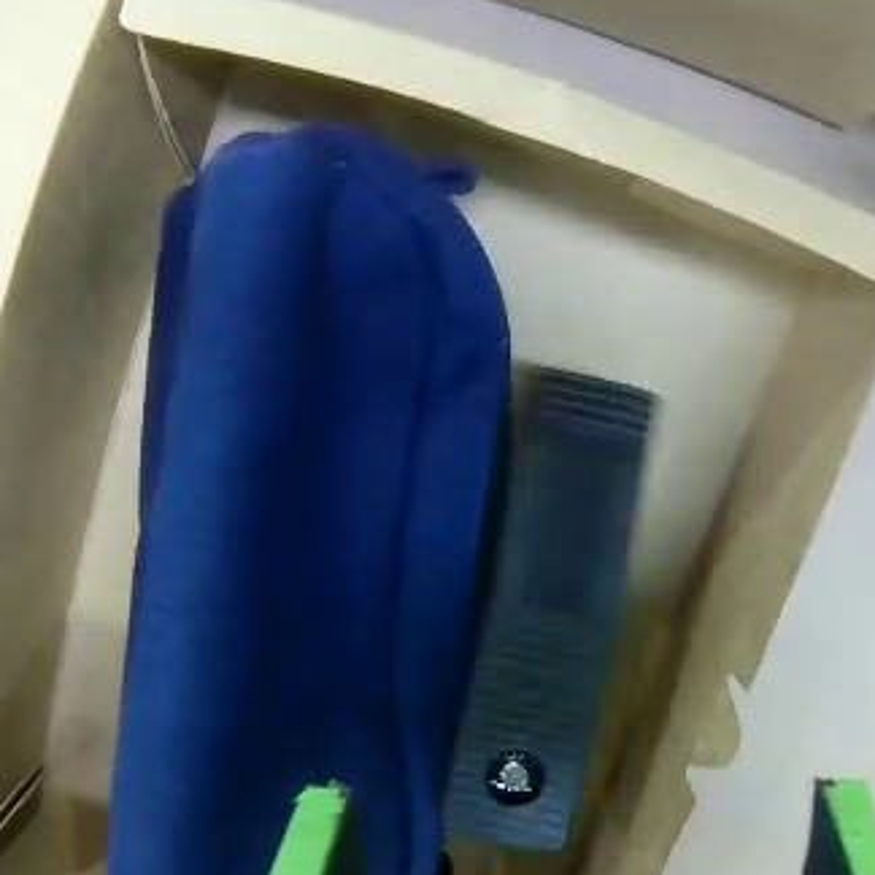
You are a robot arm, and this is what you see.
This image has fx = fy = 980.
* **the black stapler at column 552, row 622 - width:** 3.5 cm
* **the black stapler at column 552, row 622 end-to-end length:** 12.9 cm
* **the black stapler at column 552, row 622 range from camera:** 25.2 cm
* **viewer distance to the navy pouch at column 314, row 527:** 22.3 cm
